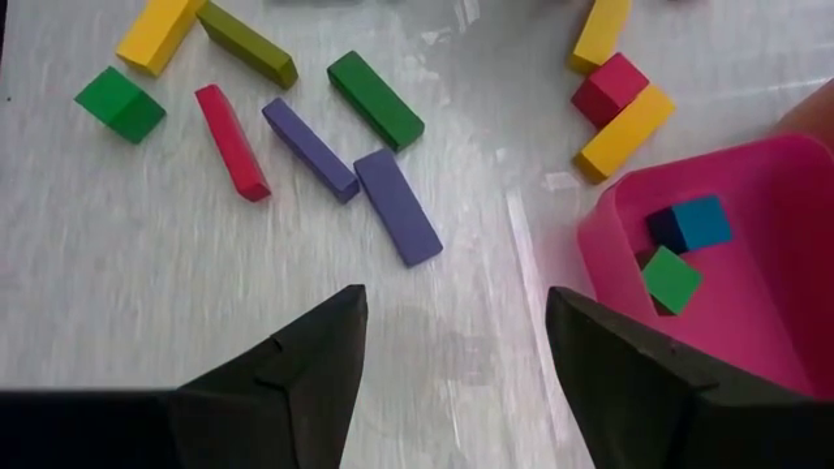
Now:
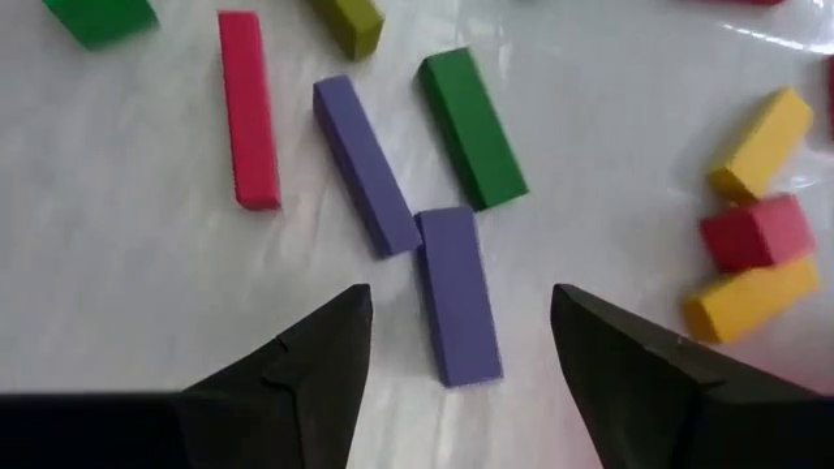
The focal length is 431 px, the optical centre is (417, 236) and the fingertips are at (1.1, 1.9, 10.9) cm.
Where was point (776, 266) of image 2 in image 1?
[625, 108]
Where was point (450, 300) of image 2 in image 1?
[391, 210]
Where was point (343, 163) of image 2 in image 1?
[299, 154]
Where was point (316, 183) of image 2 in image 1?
[288, 173]
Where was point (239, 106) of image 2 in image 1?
[223, 139]
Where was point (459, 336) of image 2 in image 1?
[404, 231]
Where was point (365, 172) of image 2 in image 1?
[312, 154]
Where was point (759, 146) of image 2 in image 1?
[593, 28]
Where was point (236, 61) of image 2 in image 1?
[214, 115]
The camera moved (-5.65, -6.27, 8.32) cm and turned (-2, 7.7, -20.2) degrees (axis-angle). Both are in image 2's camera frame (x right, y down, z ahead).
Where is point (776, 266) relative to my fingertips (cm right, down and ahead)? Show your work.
Same point in image 1: (625, 108)
Lens distortion: small
Without the rotation = (625, 108) rotated by (2, -7.7, 20.2) degrees = (591, 166)
Parallax in x = 591 - 776 = -185 px
Pixels from centre = 591 - 417 = 174 px
Depth = (focal length × move right - pixels from centre × move ahead) / parallax = (431 × (-5.65) - 174 × 8.32) / (-185) = (-2435.15 - 1447.68) / (-185) = -3882.83 / (-185) = 21.0 cm
Right of the camera ≈ 17.8 cm
Down from the camera ≈ 1.5 cm
Offset = (right, down, depth) - fingertips = (17.8, 1.5, 21.0) - (1.1, 1.9, 10.9) = (16.7, -0.4, 10.1) cm
Is that point where the fingertips would close? no
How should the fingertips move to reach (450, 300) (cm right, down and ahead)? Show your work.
Same point in image 1: (391, 210)
Lens distortion: small
Without the rotation = (391, 210) rotated by (2, -7.7, 20.2) degrees = (347, 177)
Parallax in y = 177 - 300 = -123 px
Pixels from centre = 177 - 236 = -59 px
Depth = (focal length × move down - pixels from centre × move ahead) / parallax = (431 × (-6.27) - (-59) × 8.32) / (-123) = (-2702.37 - (-490.88)) / (-123) = -2211.49 / (-123) = 18.0 cm
Right of the camera = (x - centre x) × depth / focal length = (450 - 417) × 18.0 / 431 = 1.4 cm
Down from the camera = (y - centre y) × depth / focal length = (300 - 236) × 18.0 / 431 = 2.7 cm
Offset = (right, down, depth) - fingertips = (1.4, 2.7, 18.0) - (1.1, 1.9, 10.9) = (0.3, 0.8, 7.1) cm
Is that point where the fingertips would close? no
